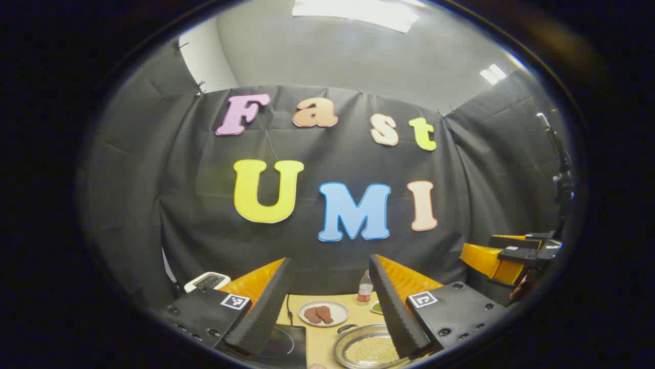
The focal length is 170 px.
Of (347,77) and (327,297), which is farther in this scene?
(347,77)

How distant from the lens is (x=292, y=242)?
0.678 metres

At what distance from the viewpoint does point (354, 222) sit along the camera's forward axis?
721mm

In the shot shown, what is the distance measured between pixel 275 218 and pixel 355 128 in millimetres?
647

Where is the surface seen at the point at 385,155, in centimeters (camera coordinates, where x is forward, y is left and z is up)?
(80.5, -31.0, 18.1)

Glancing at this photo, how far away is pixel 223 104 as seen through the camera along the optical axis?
0.747 metres

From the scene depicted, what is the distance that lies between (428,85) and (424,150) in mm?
1600

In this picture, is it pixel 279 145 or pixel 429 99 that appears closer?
pixel 279 145

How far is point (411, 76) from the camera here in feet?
4.599

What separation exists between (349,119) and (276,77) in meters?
1.590

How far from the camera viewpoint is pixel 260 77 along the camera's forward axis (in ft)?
5.103

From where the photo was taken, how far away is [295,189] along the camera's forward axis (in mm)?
716

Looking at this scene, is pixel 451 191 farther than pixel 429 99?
No

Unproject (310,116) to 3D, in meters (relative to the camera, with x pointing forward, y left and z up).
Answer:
(0.808, 0.088, 0.424)

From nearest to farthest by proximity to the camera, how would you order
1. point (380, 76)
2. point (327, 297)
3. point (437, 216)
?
1. point (327, 297)
2. point (437, 216)
3. point (380, 76)

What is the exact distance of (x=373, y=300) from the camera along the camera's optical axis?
57.0cm

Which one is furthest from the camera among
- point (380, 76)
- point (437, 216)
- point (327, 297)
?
point (380, 76)

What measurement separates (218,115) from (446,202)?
1.489 metres

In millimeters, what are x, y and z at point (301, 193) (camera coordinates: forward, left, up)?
(722, 111, -41)

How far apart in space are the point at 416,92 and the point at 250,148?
2157 millimetres

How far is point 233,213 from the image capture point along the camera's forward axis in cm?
65.4

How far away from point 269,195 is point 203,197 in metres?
0.358

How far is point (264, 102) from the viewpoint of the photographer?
2.595 feet
